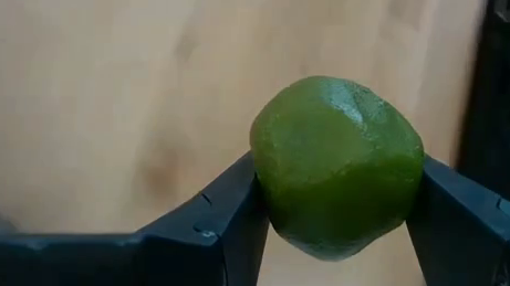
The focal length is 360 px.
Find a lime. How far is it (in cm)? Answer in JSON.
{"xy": [337, 144], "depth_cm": 7.9}
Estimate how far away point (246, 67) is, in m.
0.257
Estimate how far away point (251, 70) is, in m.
0.259
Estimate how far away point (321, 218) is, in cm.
7.9
